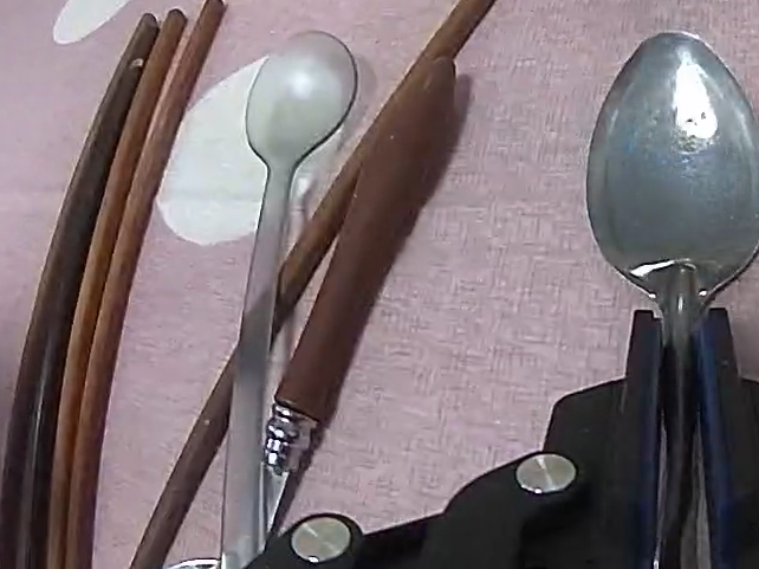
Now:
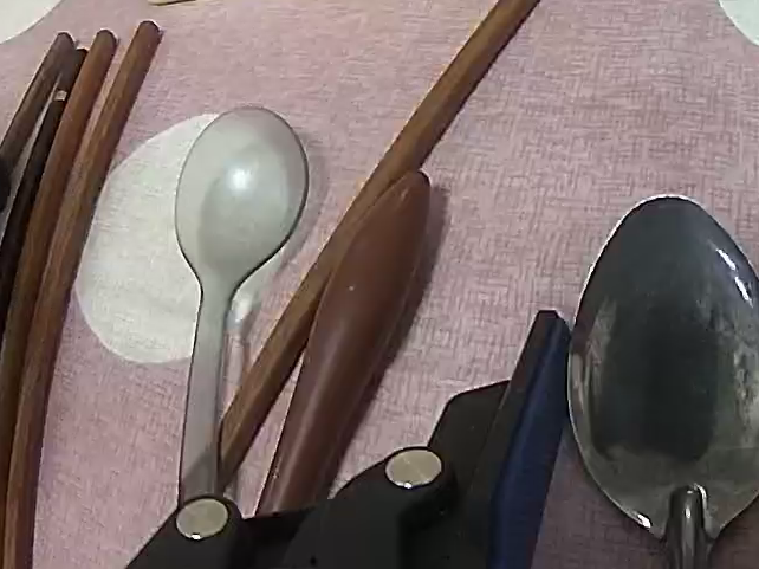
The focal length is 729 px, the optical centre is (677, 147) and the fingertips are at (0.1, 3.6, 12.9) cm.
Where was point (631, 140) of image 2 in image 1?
[621, 22]
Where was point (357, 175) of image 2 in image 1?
[397, 74]
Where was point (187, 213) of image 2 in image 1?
[257, 120]
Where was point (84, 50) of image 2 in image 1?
[158, 27]
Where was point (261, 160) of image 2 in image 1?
[319, 73]
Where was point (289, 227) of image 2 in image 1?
[341, 117]
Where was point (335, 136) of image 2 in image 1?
[380, 53]
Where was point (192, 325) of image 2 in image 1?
[259, 203]
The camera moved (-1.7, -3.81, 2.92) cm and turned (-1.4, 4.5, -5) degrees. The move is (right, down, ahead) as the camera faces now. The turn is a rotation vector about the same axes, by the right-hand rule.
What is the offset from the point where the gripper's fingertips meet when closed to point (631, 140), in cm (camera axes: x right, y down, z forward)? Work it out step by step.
Same point in image 1: (621, 22)
Lens distortion: small
With the camera's turn undone = (621, 22) rotated by (1.4, -4.5, 5) degrees = (575, -5)
Parallax in y = -5 − 140 = -145 px
Pixels from centre = -5 − 147 = -152 px
Depth = (focal length × move down − pixels from centre × move ahead) / parallax = (729 × (-3.81) − (-152) × 2.92) / (-145) = (-2777.49 − (-443.84)) / (-145) = -2333.65 / (-145) = 16.1 cm
Right of the camera = (x − centre x) × depth / focal length = (631 − 677) × 16.1 / 729 = -1.0 cm
Down from the camera = (y − centre y) × depth / focal length = (140 − 147) × 16.1 / 729 = -0.2 cm
From the fingertips = (right, down, depth) − fingertips = (-1.0, -0.2, 16.1) − (0.1, 3.6, 12.9) = (-1.1, -3.8, 3.2) cm
Between the fingers? no
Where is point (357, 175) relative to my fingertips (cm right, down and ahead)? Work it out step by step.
Same point in image 1: (397, 74)
Lens distortion: noticeable, but triangulation still works here
With the camera's turn undone = (397, 74) rotated by (1.4, -4.5, 5) degrees = (337, 26)
Parallax in y = 26 − 175 = -149 px
Pixels from centre = 26 − 147 = -121 px
Depth = (focal length × move down − pixels from centre × move ahead) / parallax = (729 × (-3.81) − (-121) × 2.92) / (-149) = (-2777.49 − (-353.32)) / (-149) = -2424.17 / (-149) = 16.3 cm
Right of the camera ≈ -7.7 cm
Down from the camera ≈ 0.7 cm
From the fingertips = (right, down, depth) − fingertips = (-7.7, 0.7, 16.3) − (0.1, 3.6, 12.9) = (-7.8, -2.9, 3.4) cm
Between the fingers? no
